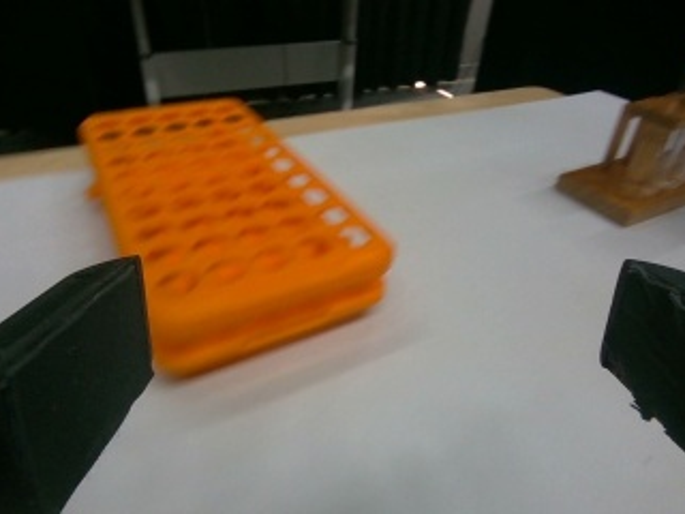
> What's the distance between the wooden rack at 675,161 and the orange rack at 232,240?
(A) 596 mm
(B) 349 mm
(B)
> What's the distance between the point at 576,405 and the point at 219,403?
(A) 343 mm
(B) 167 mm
(B)
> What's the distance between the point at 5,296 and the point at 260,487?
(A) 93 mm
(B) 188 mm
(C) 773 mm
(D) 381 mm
(B)
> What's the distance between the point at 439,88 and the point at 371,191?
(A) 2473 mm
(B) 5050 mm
(A)
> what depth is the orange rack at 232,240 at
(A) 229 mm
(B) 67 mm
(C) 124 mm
(A)
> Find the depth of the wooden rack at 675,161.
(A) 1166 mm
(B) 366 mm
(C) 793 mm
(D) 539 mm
(B)
